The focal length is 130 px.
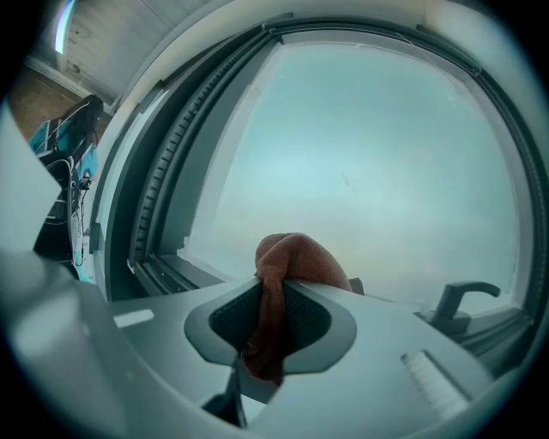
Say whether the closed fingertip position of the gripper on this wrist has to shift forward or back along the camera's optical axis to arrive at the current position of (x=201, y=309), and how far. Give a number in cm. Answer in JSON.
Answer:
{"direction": "back", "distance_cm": 5.8}

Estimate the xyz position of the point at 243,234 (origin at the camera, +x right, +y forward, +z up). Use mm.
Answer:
(-41, 170, -23)

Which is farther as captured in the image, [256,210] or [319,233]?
[256,210]

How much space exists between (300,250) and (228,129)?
0.254 meters

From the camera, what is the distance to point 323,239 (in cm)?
13.9

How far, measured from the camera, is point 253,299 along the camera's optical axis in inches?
3.29

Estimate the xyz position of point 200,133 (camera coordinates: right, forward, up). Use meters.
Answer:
(-0.119, 0.172, 0.137)

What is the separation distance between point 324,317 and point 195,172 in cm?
23.7

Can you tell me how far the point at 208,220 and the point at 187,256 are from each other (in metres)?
0.073

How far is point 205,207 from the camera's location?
19.9 centimetres

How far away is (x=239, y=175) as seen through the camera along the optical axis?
18.9cm

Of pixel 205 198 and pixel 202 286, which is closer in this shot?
pixel 202 286

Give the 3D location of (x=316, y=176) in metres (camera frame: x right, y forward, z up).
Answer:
(0.053, 0.154, 0.052)

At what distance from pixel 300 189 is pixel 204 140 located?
0.179 metres

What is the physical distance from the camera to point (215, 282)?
145mm

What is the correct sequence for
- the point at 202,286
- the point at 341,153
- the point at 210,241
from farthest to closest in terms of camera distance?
the point at 210,241 > the point at 341,153 > the point at 202,286

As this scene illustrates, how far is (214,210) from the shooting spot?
0.191m

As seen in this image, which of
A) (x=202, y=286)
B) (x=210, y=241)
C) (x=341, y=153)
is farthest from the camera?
(x=210, y=241)

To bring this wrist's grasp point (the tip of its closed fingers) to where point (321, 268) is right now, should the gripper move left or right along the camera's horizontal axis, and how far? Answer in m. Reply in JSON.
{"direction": "right", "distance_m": 0.044}

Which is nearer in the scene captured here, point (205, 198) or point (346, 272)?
point (346, 272)

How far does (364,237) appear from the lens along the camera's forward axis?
12.6 centimetres

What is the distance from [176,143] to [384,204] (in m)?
0.289

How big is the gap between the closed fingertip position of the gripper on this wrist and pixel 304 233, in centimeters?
6.8

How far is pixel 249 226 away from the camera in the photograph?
170 millimetres

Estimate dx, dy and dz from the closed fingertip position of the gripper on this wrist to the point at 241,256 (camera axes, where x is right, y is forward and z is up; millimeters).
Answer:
(-36, 59, 1)

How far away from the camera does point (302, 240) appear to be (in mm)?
103

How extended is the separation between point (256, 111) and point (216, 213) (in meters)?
0.204
